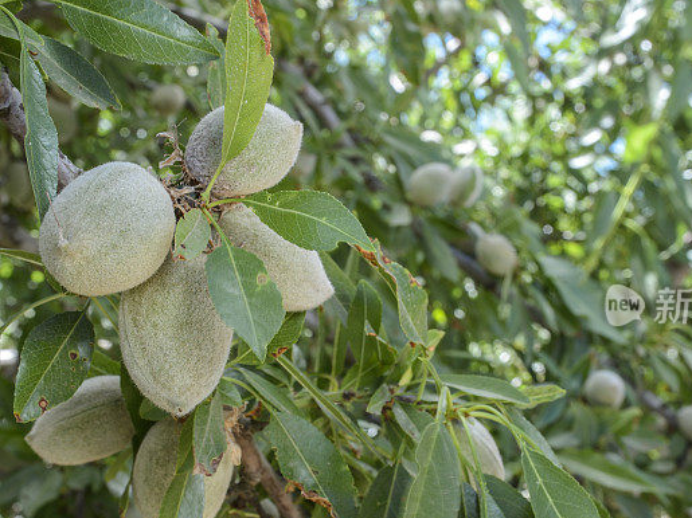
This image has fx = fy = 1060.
<question>Distance of the cluster of almonds at pixel (163, 301) from camera < 40 centimeters?
(1) No (2) Yes</question>
<answer>2</answer>
<question>Let me know the depth of the unripe almond at pixel (174, 337).
(1) 24 centimeters (2) 51 centimeters</question>
<answer>1</answer>
<question>Point (100, 196) — depth?
(1) 51 centimeters (2) 112 centimeters (3) 23 centimeters (4) 245 centimeters</question>
<answer>3</answer>
<question>Check: point (144, 313) nearer than 10 centimeters to camera?
(1) Yes (2) No</question>
<answer>2</answer>
<question>Tell me the distance from the viewpoint to point (241, 62).
(1) 45 centimeters (2) 23 centimeters (3) 86 centimeters (4) 12 centimeters</question>
<answer>2</answer>
<question>distance the cluster of almonds at pixel (163, 301) and the unripe almond at pixel (174, 337)
A rough figure will do.</question>
<answer>1 centimeter</answer>
